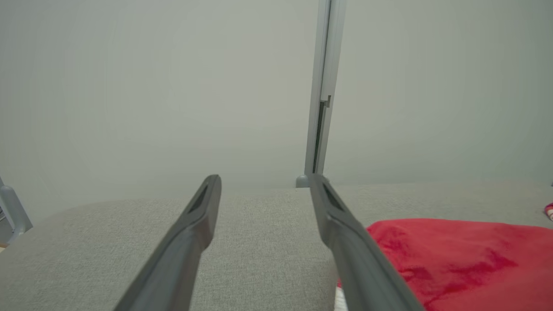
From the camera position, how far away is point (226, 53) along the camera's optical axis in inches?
23.91

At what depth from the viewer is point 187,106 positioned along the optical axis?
0.64 m

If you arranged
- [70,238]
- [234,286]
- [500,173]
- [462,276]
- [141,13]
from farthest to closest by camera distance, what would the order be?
[500,173] > [141,13] > [70,238] > [234,286] > [462,276]

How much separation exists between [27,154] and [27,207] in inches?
8.22

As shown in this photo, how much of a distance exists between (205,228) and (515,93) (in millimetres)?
1059

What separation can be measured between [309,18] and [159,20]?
38.1 centimetres

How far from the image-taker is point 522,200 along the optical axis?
1.350ft

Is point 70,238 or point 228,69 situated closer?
point 70,238

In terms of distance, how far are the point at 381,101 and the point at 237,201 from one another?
0.55 m

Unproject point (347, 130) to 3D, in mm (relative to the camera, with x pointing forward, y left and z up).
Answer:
(718, -224, 80)

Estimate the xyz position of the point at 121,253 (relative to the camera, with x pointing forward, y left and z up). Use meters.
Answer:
(0.270, 0.196, -0.125)

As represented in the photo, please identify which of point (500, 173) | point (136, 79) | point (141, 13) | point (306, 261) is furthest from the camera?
point (500, 173)

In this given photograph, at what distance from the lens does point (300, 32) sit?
0.61 meters

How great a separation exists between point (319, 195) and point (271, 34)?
615mm

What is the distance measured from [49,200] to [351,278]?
1.02 meters

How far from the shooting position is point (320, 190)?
93 mm

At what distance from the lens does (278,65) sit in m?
0.64

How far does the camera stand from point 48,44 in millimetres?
539

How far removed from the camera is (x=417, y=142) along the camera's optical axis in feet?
2.49

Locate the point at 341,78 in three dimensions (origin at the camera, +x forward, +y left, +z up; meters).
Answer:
(0.655, -0.185, 0.221)

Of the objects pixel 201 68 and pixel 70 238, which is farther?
pixel 201 68

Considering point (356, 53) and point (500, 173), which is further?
point (500, 173)

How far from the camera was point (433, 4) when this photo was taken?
1.982ft
